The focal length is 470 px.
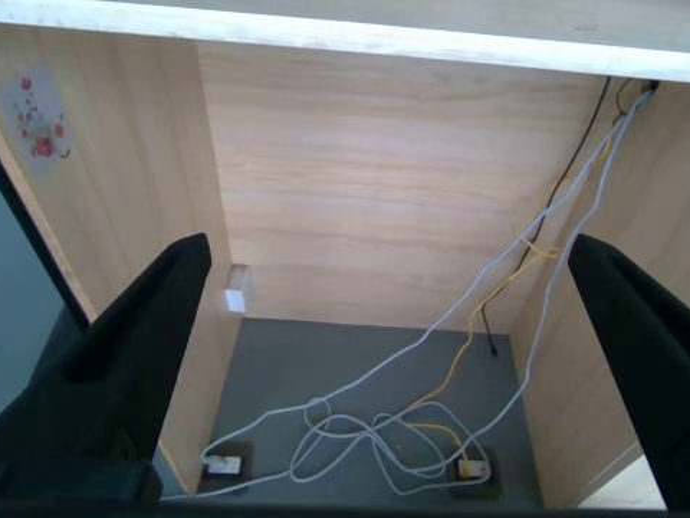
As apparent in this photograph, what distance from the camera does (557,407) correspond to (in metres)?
1.00

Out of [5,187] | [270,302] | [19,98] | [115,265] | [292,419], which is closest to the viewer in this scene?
[19,98]

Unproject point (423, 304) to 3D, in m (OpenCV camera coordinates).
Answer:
(0.201, 0.119, 1.226)

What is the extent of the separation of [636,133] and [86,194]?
0.82 metres

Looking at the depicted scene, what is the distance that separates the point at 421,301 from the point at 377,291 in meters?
0.12

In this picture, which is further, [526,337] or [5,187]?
[526,337]

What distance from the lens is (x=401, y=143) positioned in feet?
2.97

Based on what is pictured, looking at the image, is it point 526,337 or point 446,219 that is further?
point 526,337

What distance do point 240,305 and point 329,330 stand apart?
26.4 cm

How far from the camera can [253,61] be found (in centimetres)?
81.0

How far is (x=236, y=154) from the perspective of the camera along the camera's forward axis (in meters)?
0.94

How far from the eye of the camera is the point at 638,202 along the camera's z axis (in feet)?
2.53

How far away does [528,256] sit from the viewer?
107.8cm

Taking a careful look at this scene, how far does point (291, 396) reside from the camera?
115.3 centimetres

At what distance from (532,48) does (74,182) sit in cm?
44.0

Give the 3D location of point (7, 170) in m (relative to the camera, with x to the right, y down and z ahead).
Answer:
(-0.290, -0.076, 0.430)

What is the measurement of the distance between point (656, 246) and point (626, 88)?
271mm

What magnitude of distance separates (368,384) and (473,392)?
257mm

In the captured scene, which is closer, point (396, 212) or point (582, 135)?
point (582, 135)

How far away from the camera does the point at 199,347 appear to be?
945 mm

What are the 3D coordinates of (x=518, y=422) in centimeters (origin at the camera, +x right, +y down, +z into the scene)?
(41.2, 38.9, 113.1)

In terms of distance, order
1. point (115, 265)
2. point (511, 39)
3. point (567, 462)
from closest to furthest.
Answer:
1. point (511, 39)
2. point (115, 265)
3. point (567, 462)

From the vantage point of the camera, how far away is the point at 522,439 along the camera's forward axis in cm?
110.6
